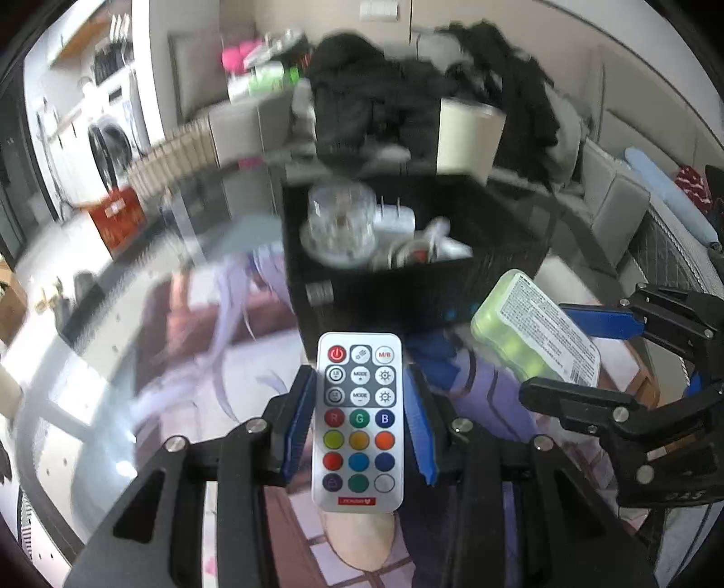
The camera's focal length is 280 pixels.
Input: How much farther off is the spot at (445, 121) than the spot at (240, 345)? Reply in plain English.
Output: Close to 8 centimeters.
Input: Depth of the black box at pixel (407, 289) from the viewer? Reply in plain English.
Output: Estimated at 15 centimeters.
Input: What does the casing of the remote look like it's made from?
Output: It looks like white plastic.
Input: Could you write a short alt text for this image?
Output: Two robotic grippers at work over a table in a cluttered living room, one at a white remote and the other at a green package.
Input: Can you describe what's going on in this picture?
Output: A black gripper with blue pads is at a small white remote with colourful buttons, above a table with a black box on it. A second gripper on the right is at a clear package with pale green contents. Behind them is a lived-in room with a sofa piled with dark clothes and a washing machine off to the left.
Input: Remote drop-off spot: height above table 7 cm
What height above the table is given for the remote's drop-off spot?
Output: The height given is 7 cm.
Input: what depth is the remote control at pixel (360, 421) at
Reply in plain English.
Output: The camera is 11 centimeters from the remote control at pixel (360, 421).
